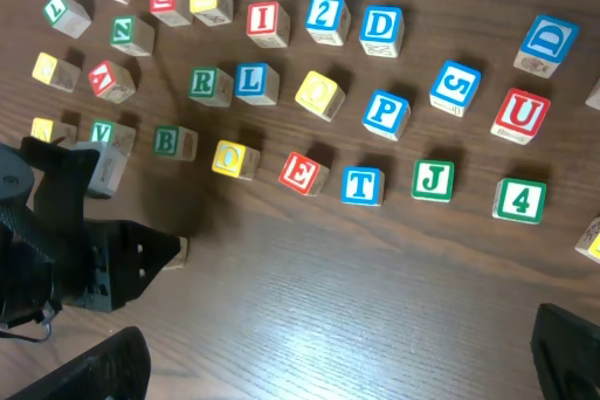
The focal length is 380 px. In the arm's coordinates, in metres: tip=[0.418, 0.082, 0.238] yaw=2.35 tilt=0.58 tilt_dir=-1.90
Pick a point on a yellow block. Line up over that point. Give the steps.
Yellow block: pixel (230, 151)
Going straight down, the gripper lands at: (406, 272)
Error right in the picture ≈ -0.155 m
Error up in the picture ≈ 0.108 m
Picture right, in the arm's axes = (cos(yaw), sin(yaw)) = (cos(2.35), sin(2.35)) = (-0.703, 0.711)
Picture up, in the arm's axes = (-sin(yaw), cos(yaw)) = (-0.711, -0.703)
Move = error right · picture right + error up · picture up = -0.155 · (-0.703, 0.711) + 0.108 · (-0.711, -0.703) = (0.032, -0.186) m
Goal = tip + move = (0.418, 0.082) + (0.032, -0.186) = (0.450, -0.104) m
Distance to move = √(0.032² + (-0.186)²) = 0.189 m
Lined up to begin with (within 0.02 m)? 0.189 ≥ 0.02, so no
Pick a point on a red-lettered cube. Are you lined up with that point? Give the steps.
Red-lettered cube: pixel (303, 176)
Going straight down, the gripper lands at: (406, 272)
Error right in the picture ≈ -0.083 m
Error up in the picture ≈ 0.082 m
Picture right, in the arm's axes = (cos(yaw), sin(yaw)) = (cos(2.35), sin(2.35)) = (-0.703, 0.711)
Picture up, in the arm's axes = (-sin(yaw), cos(yaw)) = (-0.711, -0.703)
Move = error right · picture right + error up · picture up = -0.083 · (-0.703, 0.711) + 0.082 · (-0.711, -0.703) = (0.000, -0.117) m
Goal = tip + move = (0.418, 0.082) + (0.000, -0.117) = (0.418, -0.035) m
Distance to move = √(0.000² + (-0.117)²) = 0.117 m
Lined up (within 0.02 m)? 0.117 ≥ 0.02, so no
